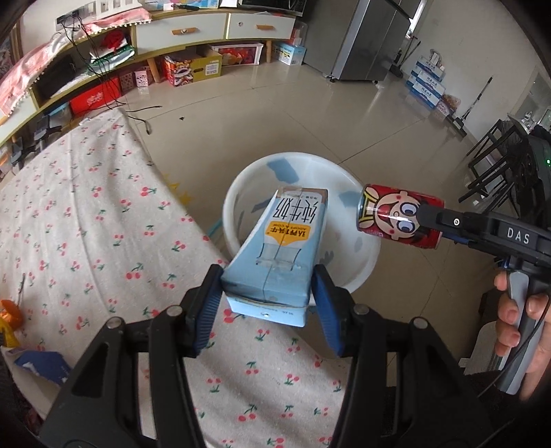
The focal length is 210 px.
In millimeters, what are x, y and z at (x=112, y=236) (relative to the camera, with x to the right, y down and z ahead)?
(-146, 18, 162)

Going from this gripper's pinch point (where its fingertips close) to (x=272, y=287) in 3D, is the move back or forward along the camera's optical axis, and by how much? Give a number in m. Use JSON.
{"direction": "back", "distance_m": 0.029}

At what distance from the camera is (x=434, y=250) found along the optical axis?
2.102 ft

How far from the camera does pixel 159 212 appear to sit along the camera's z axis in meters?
0.189

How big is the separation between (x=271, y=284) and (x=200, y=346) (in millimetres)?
48

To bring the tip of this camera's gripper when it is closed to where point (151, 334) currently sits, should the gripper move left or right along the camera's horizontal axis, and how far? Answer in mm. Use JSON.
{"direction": "left", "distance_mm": 40}

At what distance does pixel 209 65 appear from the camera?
33.94 inches

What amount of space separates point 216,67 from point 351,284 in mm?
1153

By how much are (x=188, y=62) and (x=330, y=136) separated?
76.5cm

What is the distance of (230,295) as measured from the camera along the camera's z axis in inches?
4.36

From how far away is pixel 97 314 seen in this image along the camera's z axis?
124 mm

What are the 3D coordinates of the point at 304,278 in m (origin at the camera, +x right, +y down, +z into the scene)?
(0.019, 0.032, 0.105)

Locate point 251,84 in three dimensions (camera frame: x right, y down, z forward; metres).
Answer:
(-0.076, -0.685, 0.949)

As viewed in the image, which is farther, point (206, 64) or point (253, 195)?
point (206, 64)

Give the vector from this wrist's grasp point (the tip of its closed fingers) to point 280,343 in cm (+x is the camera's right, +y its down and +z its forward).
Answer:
(1.2, 6.8, 2.0)

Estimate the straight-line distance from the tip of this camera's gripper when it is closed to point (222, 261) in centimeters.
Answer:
6.1

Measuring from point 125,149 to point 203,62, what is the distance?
36.41 inches

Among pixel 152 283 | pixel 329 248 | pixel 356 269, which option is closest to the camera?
pixel 152 283

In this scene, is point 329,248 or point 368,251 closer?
point 368,251

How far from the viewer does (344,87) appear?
1.193 metres

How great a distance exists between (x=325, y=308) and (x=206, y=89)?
41.79 inches

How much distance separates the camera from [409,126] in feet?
3.767

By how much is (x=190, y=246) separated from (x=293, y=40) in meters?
1.544

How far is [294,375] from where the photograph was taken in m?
0.137

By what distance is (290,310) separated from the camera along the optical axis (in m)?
0.103

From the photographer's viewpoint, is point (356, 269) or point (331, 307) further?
point (356, 269)

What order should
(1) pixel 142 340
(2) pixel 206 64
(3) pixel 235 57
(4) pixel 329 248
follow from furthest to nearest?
(3) pixel 235 57
(2) pixel 206 64
(4) pixel 329 248
(1) pixel 142 340
